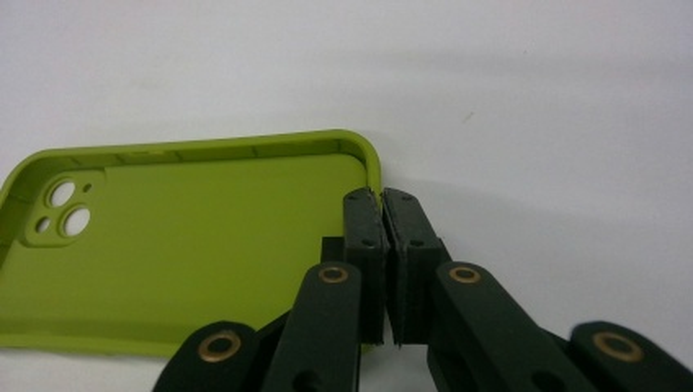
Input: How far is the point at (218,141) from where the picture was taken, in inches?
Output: 5.3 in
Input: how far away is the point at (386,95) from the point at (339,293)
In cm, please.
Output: 10.1 cm
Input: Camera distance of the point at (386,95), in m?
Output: 0.144 m
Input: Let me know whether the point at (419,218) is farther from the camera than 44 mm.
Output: yes
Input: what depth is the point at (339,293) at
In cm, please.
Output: 6.3 cm
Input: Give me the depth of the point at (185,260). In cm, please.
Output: 11.8 cm
